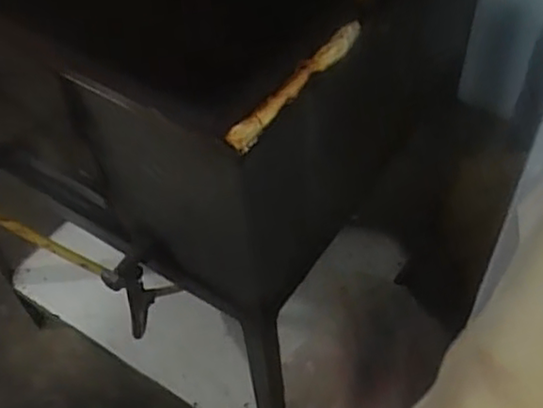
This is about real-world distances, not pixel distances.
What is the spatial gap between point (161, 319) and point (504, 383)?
101.6 cm

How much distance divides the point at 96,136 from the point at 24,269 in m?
0.736

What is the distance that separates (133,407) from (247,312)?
57.7 centimetres

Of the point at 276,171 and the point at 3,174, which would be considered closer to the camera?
the point at 276,171

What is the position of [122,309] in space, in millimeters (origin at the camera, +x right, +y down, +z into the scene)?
(-281, 199, 1277)

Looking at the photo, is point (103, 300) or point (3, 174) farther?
point (103, 300)

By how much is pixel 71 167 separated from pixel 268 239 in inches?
9.67

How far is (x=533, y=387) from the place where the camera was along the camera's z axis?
0.830ft

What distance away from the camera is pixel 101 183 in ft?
2.380

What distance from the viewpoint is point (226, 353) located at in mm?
1237

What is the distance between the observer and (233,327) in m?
1.213

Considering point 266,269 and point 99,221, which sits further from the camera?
point 99,221

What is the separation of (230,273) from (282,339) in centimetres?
43.0

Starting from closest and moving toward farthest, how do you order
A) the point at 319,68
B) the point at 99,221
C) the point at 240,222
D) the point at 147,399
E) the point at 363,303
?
the point at 319,68 < the point at 240,222 < the point at 99,221 < the point at 363,303 < the point at 147,399

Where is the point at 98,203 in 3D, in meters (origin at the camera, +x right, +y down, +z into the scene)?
(-0.196, -0.001, 0.760)

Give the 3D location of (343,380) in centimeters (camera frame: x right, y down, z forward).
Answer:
(9.4, 22.8, 86.9)

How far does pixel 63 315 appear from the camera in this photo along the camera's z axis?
4.209 ft

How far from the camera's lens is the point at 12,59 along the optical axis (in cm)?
64.8

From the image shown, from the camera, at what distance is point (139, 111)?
0.565 metres

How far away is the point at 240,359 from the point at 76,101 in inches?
28.81

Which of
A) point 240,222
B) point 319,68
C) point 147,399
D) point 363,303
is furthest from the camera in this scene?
point 147,399

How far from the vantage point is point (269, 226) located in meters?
0.645

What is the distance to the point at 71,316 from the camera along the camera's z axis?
4.262 ft
